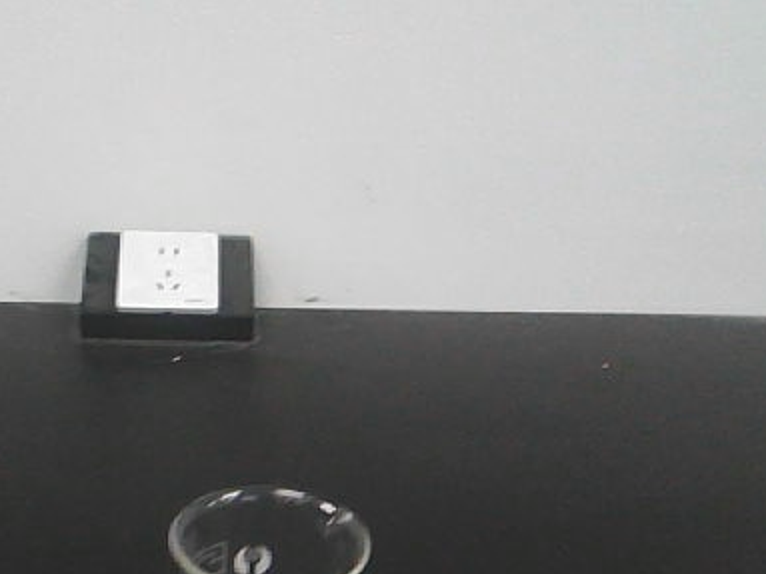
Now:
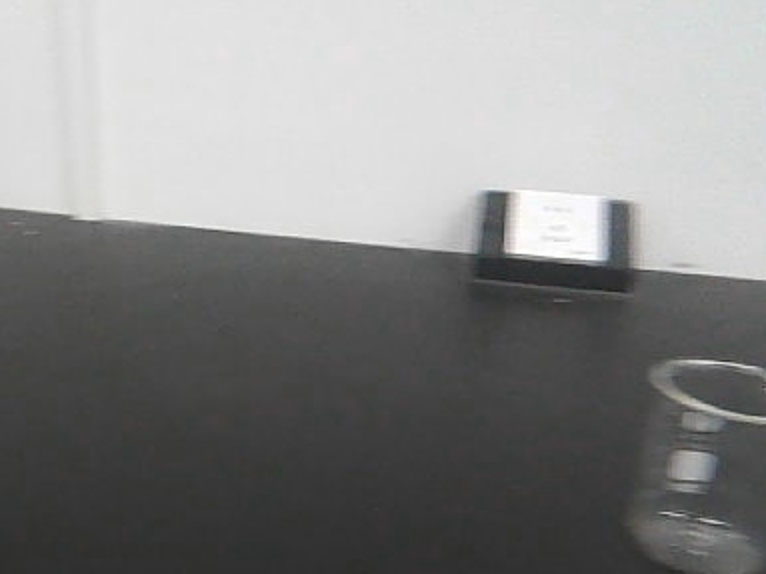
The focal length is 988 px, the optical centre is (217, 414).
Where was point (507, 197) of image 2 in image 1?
[116, 238]
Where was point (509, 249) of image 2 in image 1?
[117, 301]
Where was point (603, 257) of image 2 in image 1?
[215, 304]
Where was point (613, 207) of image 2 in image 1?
[226, 244]
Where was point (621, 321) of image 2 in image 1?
[236, 380]
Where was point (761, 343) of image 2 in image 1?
[381, 393]
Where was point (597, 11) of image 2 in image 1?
[178, 23]
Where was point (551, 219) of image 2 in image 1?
[160, 263]
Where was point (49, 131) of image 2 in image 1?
out of view
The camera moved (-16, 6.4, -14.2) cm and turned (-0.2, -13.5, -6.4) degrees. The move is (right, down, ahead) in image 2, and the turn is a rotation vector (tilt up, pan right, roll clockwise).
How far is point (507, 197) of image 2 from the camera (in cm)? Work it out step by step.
In image 1: (116, 238)
Lens distortion: small
Corrected for the turn = (116, 238) rotated by (0.2, 13.5, 6.4) degrees = (370, 236)
Shift in x = 370 - 507 = -137 px
Pixels from centre = 370 - 217 = 153 px
Depth = (focal length · move right - pixels from centre · move ahead) / shift = (988 · (-16) - 153 · (-14.2)) / (-137) = (-15808 - (-2172.6)) / (-137) = -13635.4 / (-137) = 99.5 cm
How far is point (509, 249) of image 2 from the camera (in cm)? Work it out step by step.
In image 1: (117, 301)
Lens distortion: small
Corrected for the turn = (117, 301) rotated by (0.2, 13.5, 6.4) degrees = (364, 299)
Shift in x = 364 - 509 = -145 px
Pixels from centre = 364 - 217 = 147 px
Depth = (focal length · move right - pixels from centre · move ahead) / shift = (988 · (-16) - 147 · (-14.2)) / (-145) = (-15808 - (-2087.4)) / (-145) = -13720.6 / (-145) = 94.6 cm
